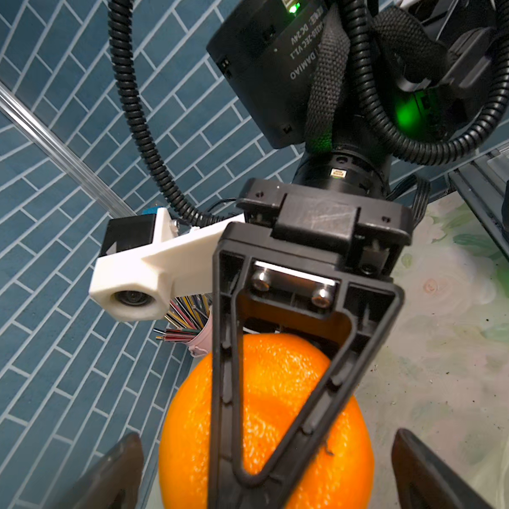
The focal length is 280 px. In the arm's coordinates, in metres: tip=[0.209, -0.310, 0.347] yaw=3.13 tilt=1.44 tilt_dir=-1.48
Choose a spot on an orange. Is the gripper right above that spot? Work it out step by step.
Orange: at (283, 364)
Where the gripper would land: (263, 443)
Error right in the image ~ 0.014 m
Error up in the image ~ 0.017 m
Image right, in the arm's axes = (cos(yaw), sin(yaw)) = (cos(3.13), sin(3.13)) = (-1.000, 0.012)
Image up, in the arm's axes = (-sin(yaw), cos(yaw)) = (-0.012, -1.000)
Move = error right * image right + error up * image up = 0.014 * (-1.000, 0.012) + 0.017 * (-0.012, -1.000) = (-0.014, -0.017) m
New position = tip + move = (0.209, -0.310) + (-0.014, -0.017) = (0.195, -0.327) m
Length of the move = sqrt((-0.014)**2 + (-0.017)**2) = 0.022 m
Lined up (within 0.02 m)? 0.022 >= 0.02, so no
